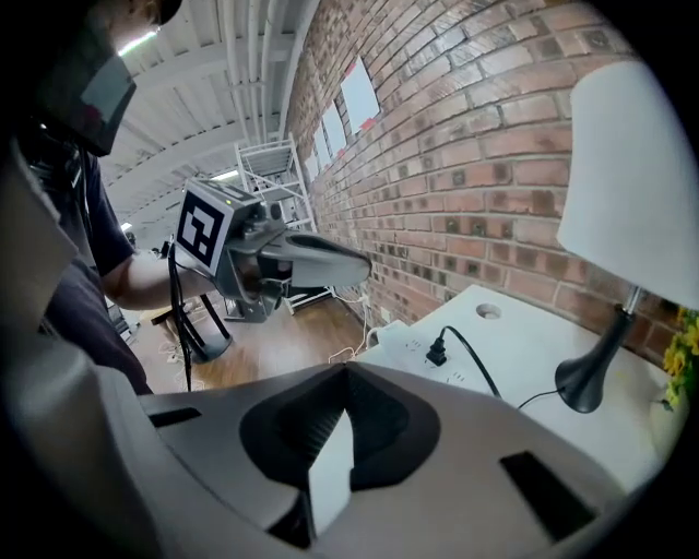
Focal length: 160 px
The surface at (x=425, y=230) nearer to the lens than the surface at (x=243, y=247)? Nope.
What's the range from the camera to the surface at (x=360, y=245) in centimeters? 96.2 cm.
For this photo, is the surface at (x=321, y=326) or the surface at (x=472, y=287) closer to the camera? The surface at (x=472, y=287).
Could you check if the surface at (x=232, y=334) is closer to the camera than 110 cm? Nope.
Checking: how far is the surface at (x=232, y=151) from my camera right now in centimeters? 207.5 cm.
For the log: distance between the surface at (x=321, y=326) and the surface at (x=232, y=334) in centimeters? 117.8 cm.
